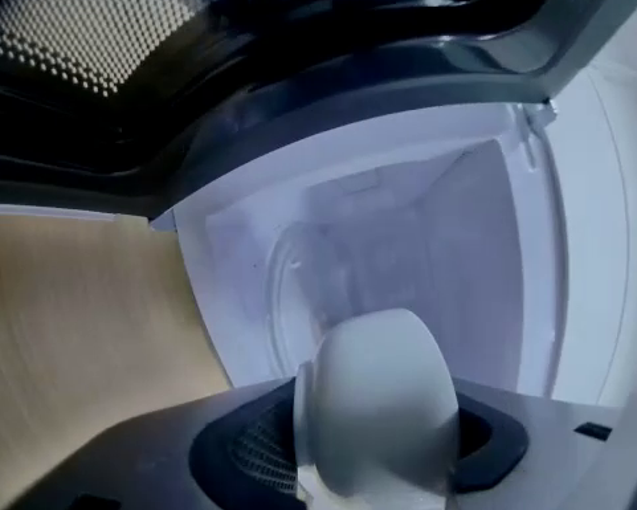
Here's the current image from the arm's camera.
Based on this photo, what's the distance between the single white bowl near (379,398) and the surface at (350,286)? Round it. 0.30 m.
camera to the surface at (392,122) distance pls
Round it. 0.07 m.
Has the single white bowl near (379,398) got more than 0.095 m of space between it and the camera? Nope.
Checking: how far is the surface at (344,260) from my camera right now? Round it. 0.35 m.
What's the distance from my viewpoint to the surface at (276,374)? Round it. 0.14 m.
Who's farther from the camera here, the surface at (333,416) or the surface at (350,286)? The surface at (350,286).
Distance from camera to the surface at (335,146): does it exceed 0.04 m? Yep.
